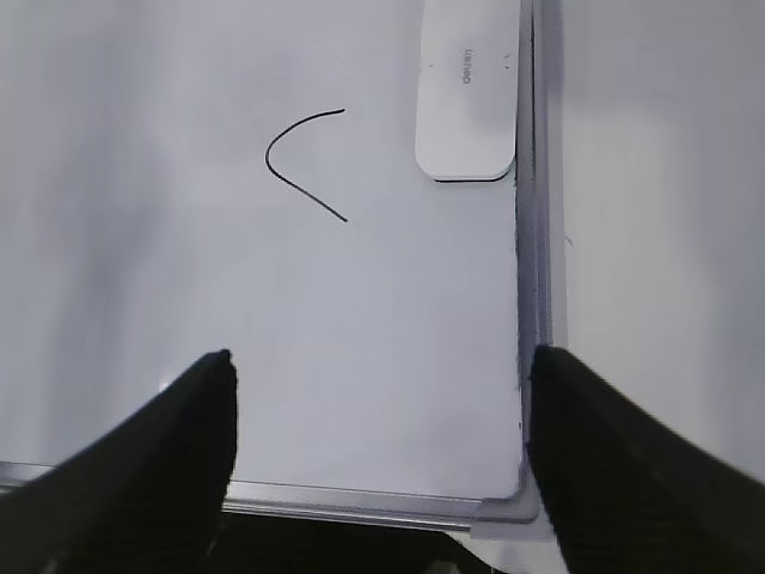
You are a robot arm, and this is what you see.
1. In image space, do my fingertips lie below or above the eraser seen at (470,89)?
below
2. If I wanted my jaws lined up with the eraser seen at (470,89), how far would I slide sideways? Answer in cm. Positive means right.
6
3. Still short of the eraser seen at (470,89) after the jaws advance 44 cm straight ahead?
nope
